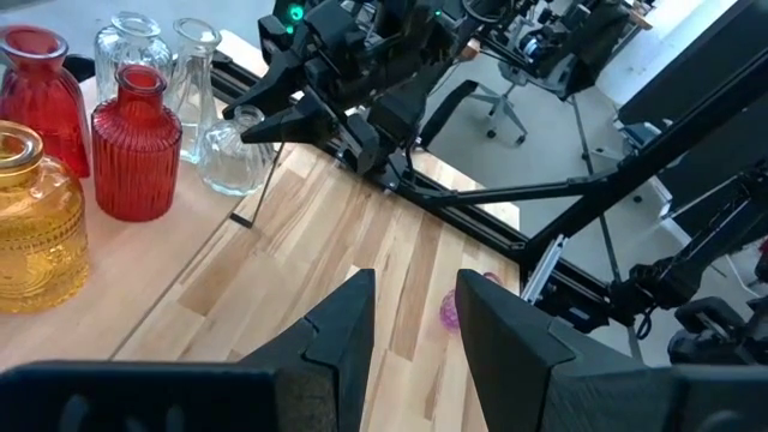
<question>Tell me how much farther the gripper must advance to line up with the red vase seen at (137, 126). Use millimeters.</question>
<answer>186 mm ahead.</answer>
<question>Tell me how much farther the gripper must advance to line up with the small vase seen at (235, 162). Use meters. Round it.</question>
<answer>Approx. 0.28 m.</answer>
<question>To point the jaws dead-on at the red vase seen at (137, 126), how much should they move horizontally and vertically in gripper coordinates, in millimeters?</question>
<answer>Move 190 mm left and 24 mm up.</answer>
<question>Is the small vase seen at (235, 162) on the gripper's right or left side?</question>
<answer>For the small vase seen at (235, 162), it's left.</answer>
